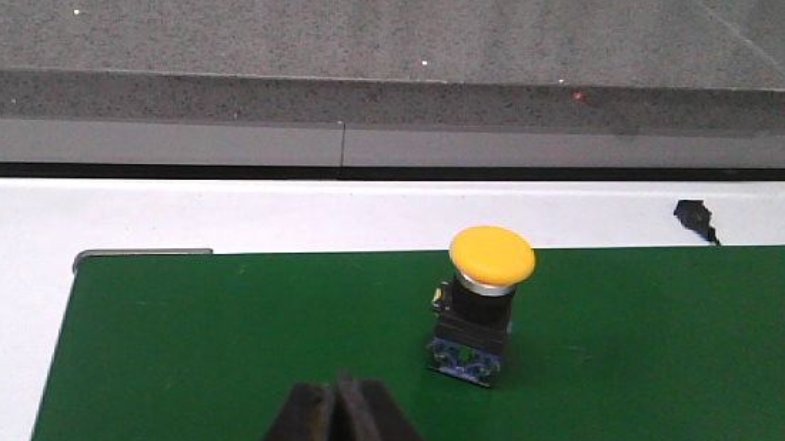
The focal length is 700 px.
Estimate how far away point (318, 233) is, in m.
0.551
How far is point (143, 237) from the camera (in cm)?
53.2
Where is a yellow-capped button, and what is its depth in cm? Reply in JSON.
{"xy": [495, 256], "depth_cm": 31.7}
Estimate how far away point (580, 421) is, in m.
0.341
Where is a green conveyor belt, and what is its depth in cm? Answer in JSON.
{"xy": [648, 348], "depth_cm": 38.1}
